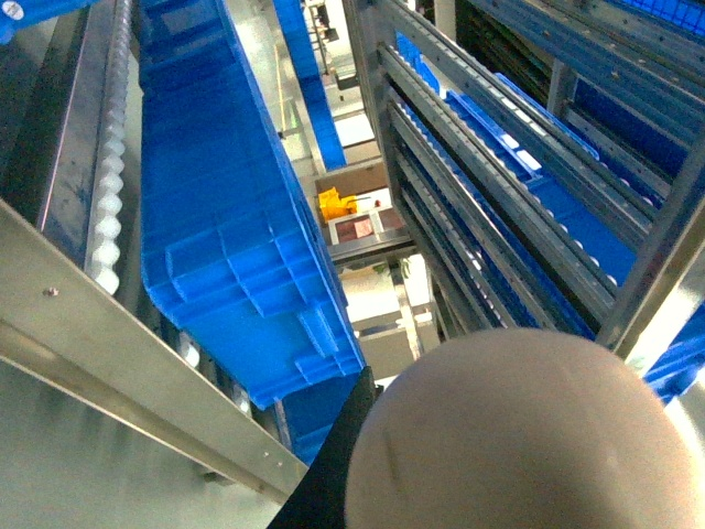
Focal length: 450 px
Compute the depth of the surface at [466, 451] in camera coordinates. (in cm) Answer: 6.9 centimetres
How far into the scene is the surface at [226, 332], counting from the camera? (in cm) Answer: 45.3 centimetres
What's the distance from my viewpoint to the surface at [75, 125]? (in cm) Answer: 36.1 centimetres
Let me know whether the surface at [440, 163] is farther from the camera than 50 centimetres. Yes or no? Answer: yes
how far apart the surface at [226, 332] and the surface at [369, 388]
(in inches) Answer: 14.5 inches
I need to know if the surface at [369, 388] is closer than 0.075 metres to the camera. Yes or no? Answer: no
